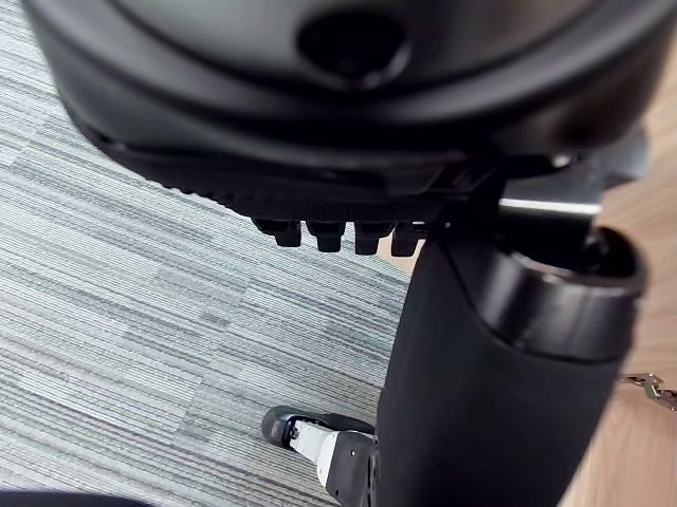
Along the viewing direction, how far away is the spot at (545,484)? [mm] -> 51 mm
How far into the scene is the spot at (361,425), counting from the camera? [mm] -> 521 mm
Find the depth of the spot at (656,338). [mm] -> 309 mm
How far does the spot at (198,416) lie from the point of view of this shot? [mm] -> 497 mm
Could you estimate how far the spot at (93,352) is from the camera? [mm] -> 501 mm
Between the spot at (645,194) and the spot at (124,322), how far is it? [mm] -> 655 mm
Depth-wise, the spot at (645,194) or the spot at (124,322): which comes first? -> the spot at (645,194)
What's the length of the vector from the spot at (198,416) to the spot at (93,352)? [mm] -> 195 mm
